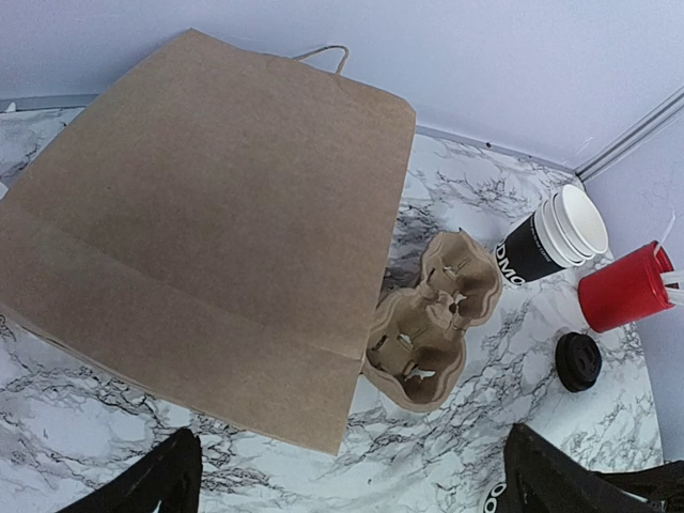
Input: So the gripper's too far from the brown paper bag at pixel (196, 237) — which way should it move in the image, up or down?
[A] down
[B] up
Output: [B]
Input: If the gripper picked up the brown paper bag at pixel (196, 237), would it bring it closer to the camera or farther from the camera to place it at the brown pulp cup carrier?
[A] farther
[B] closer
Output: [A]
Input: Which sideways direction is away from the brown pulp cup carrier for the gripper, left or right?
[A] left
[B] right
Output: [A]
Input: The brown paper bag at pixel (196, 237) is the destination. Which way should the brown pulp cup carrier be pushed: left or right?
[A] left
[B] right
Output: [A]
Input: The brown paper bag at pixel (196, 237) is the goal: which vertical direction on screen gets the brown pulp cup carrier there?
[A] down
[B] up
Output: [B]
